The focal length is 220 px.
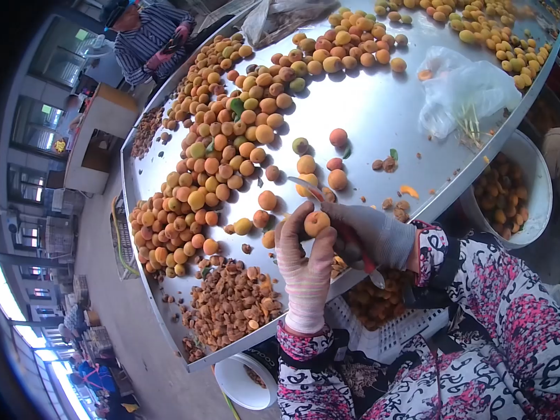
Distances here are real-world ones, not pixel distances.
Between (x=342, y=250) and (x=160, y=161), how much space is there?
74.8cm

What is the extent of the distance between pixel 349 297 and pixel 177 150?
81.9cm

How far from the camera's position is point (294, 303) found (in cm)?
26.0

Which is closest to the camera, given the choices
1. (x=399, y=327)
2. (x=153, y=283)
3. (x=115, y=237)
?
(x=399, y=327)

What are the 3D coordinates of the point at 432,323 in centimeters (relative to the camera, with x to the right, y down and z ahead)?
(38.6, 29.7, 39.3)

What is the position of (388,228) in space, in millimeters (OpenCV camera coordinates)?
(125, 21, 228)

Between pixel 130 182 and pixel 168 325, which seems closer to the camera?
pixel 168 325

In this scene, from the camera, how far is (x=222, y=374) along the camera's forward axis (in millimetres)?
665

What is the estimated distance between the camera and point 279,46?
22.09 inches

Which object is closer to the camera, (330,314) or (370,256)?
(370,256)

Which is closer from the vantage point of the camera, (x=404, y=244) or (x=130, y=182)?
(x=404, y=244)

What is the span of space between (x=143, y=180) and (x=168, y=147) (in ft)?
0.646

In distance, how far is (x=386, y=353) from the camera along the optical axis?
43.7cm

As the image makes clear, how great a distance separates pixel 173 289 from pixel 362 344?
62.5cm

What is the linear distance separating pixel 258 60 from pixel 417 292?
0.748 metres

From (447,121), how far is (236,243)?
54.4 cm

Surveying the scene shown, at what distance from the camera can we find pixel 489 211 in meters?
0.368

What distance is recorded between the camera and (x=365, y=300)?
0.647 metres

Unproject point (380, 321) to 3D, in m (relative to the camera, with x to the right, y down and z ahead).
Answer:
(0.342, 0.395, 0.624)

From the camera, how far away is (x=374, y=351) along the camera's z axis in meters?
0.493

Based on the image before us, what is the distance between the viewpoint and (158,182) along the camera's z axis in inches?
27.95

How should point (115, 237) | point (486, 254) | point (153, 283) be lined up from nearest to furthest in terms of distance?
point (486, 254), point (153, 283), point (115, 237)

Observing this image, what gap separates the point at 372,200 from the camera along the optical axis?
1.221 ft
